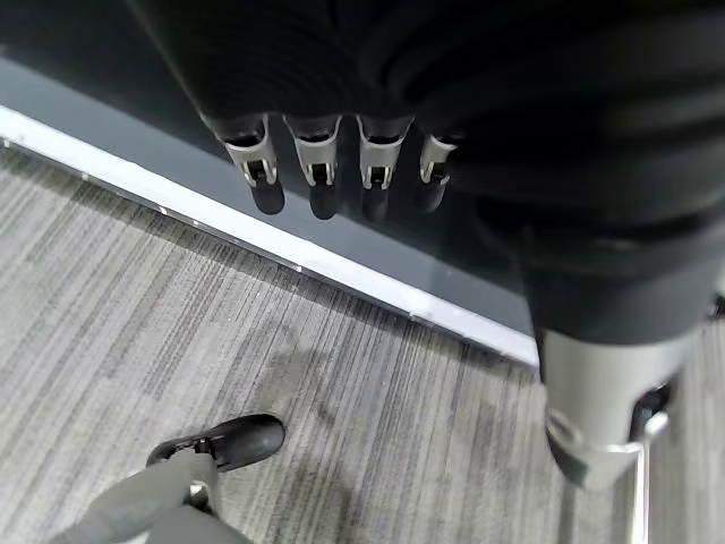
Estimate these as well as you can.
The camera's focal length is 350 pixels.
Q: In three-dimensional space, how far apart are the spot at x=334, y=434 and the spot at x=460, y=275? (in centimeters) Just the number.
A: 32.9
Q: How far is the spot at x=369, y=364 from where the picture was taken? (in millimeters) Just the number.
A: 633
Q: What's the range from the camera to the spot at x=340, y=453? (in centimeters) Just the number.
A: 57.6
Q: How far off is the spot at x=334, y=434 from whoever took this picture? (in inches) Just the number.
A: 22.9
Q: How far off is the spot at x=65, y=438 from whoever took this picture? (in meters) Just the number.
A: 0.487
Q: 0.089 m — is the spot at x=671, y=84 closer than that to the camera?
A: Yep.
